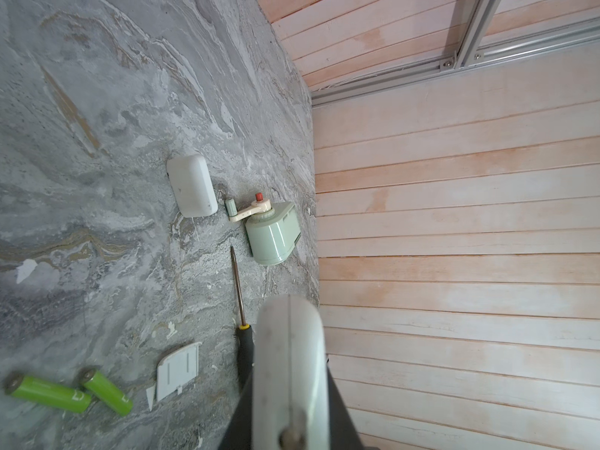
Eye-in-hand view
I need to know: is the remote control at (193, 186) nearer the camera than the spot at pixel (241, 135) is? Yes
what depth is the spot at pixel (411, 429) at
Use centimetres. Roughly 69.8 centimetres
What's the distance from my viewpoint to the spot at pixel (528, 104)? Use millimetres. Roughly 633 millimetres
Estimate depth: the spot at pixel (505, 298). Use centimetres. Roughly 64.0 centimetres
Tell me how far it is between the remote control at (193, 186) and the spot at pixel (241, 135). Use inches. Roughly 6.2 inches
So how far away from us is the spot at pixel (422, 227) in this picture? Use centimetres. Roughly 69.8 centimetres
